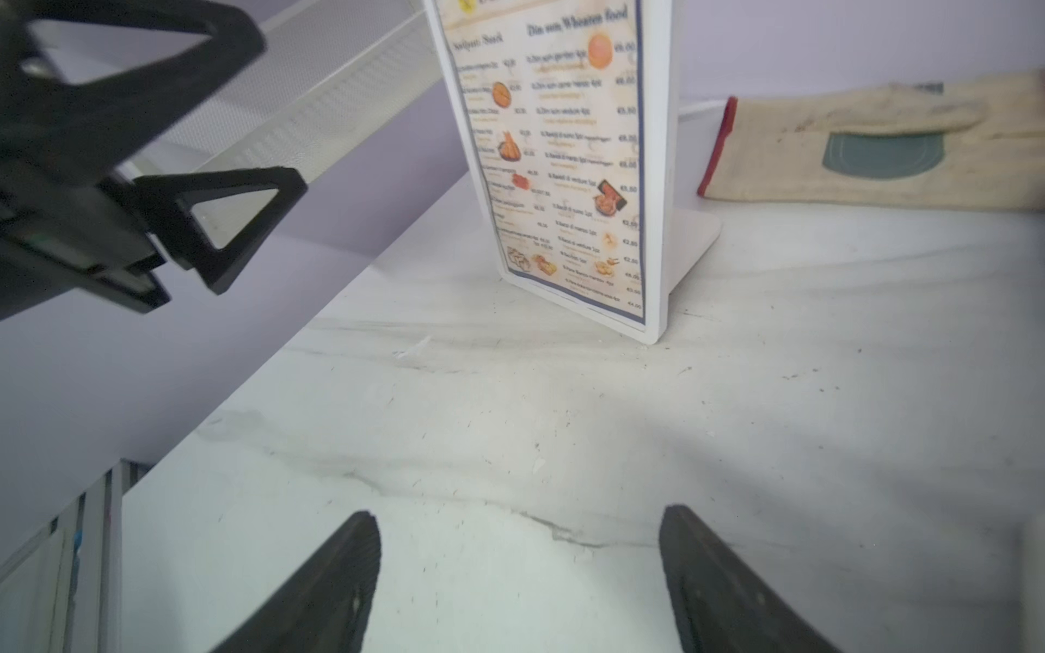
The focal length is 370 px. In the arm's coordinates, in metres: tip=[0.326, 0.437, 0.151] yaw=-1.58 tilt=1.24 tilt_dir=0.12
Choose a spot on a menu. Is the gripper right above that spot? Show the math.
Menu: pixel (546, 57)
Going straight down, the gripper lands at: (608, 607)
Error right in the picture ≈ 0.031 m (as if seen from straight overhead; perspective puts the point's pixel left of the landing spot)
Error up in the picture ≈ 0.198 m
Picture right, in the arm's axes = (cos(yaw), sin(yaw)) = (cos(-1.58), sin(-1.58)) = (-0.009, -1.000)
Picture up, in the arm's axes = (-sin(yaw), cos(yaw)) = (1.000, -0.009)
Move = error right * picture right + error up * picture up = 0.031 * (-0.009, -1.000) + 0.198 * (1.000, -0.009) = (0.198, -0.033) m
Target = tip + move = (0.326, 0.437) + (0.198, -0.033) = (0.524, 0.404) m
Distance to move = sqrt(0.198^2 + (-0.033)^2) = 0.201 m
Lined up (within 0.02 m)? 0.201 >= 0.02, so no
